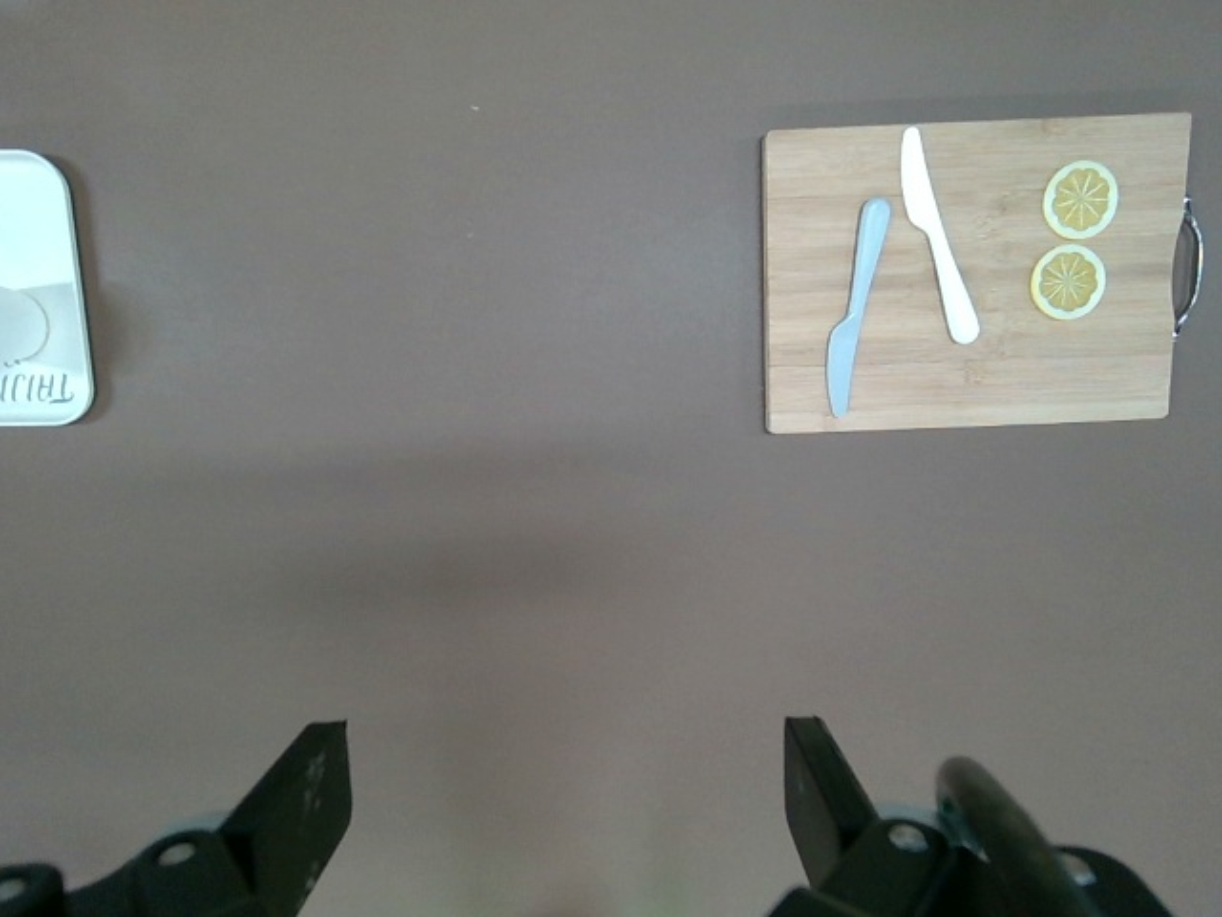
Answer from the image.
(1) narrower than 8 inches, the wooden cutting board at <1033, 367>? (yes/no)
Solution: no
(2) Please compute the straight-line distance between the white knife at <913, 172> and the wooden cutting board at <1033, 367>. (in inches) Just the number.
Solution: 7.3
